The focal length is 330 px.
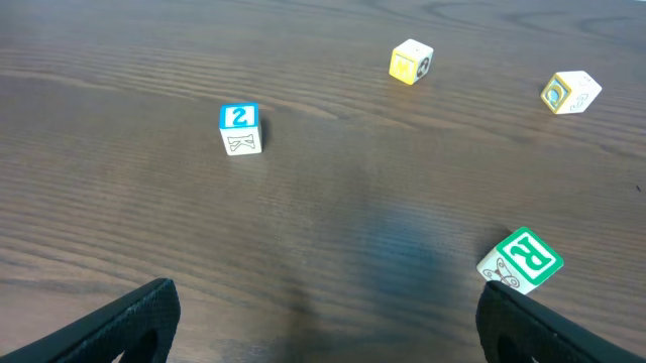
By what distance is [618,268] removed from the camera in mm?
223

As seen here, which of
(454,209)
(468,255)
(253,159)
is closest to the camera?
(468,255)

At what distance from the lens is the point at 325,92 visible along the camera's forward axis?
1.081 ft

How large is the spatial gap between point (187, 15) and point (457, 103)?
0.352m

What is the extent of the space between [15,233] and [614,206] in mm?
444

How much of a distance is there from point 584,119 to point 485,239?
19.1 cm

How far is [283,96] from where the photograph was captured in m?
0.324

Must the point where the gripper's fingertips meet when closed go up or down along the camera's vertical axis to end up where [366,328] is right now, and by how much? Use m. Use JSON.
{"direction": "down", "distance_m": 0.054}

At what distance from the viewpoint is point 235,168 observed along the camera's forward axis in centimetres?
26.7

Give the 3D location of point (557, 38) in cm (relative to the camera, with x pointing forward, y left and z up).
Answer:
(41.0, -29.3, 18.2)

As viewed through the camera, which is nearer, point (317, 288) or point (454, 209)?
point (317, 288)

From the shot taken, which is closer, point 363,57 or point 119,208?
point 119,208

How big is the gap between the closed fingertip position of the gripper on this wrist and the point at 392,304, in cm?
12.4

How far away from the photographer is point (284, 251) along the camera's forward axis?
0.224 metres

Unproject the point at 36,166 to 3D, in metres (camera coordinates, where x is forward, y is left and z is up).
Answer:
(0.263, 0.235, 0.012)

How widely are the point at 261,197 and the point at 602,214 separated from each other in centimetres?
26.2

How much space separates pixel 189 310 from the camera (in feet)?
0.652

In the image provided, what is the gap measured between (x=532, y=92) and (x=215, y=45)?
0.352 meters

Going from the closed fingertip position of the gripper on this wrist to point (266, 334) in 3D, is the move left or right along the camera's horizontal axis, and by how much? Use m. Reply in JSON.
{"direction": "left", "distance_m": 0.034}

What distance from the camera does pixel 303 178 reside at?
0.860 feet

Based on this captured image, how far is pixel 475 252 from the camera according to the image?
0.227 m

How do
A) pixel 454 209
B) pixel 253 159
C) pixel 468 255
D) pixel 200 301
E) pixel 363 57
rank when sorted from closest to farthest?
pixel 200 301, pixel 468 255, pixel 454 209, pixel 253 159, pixel 363 57

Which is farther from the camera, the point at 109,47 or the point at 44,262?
the point at 109,47

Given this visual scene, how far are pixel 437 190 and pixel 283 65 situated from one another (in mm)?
214

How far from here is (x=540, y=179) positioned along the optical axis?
268 millimetres

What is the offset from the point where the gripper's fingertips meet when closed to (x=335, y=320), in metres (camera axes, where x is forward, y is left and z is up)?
(0.102, -0.007, -0.050)

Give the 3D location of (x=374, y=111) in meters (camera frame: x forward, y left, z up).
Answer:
(0.314, -0.047, 0.068)
